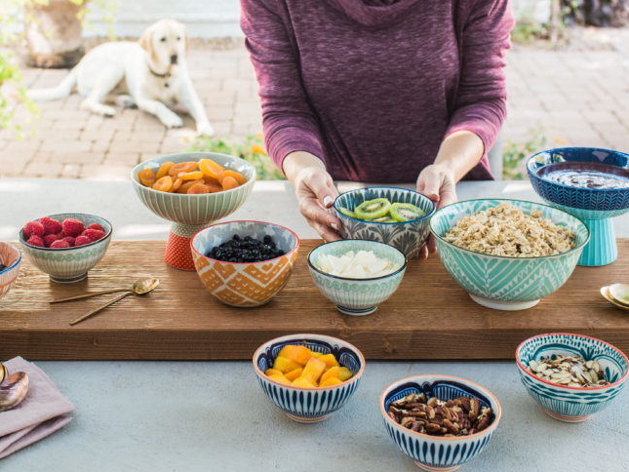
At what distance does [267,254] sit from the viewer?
1369 mm

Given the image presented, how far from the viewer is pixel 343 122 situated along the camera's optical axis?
2147 mm

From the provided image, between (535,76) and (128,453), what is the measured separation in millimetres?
5523

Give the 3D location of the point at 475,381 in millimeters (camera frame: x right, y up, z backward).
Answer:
(269, -244, -1289)

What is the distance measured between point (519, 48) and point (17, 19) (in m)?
4.28

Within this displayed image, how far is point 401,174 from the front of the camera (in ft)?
7.27

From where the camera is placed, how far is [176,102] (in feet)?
17.5

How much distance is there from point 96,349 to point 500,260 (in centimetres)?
70

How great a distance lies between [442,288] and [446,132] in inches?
27.1

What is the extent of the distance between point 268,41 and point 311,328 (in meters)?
0.96

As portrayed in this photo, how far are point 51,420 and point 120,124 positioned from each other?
4.19m

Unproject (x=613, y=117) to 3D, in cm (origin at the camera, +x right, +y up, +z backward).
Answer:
(201, 80, -516)

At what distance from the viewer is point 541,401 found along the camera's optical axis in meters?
1.16

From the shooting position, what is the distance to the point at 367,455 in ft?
3.64

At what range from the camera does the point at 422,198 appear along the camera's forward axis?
5.19 feet

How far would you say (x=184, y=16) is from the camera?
718 cm

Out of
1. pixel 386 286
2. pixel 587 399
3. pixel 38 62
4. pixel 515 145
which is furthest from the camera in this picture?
pixel 38 62

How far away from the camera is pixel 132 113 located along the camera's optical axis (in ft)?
17.6

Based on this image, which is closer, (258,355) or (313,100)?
(258,355)

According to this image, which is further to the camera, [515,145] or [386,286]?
[515,145]

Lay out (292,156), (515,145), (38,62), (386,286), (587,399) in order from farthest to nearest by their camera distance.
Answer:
(38,62) → (515,145) → (292,156) → (386,286) → (587,399)

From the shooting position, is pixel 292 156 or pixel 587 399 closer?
pixel 587 399

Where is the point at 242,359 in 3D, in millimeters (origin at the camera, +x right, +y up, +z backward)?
(-125, -215, -1357)
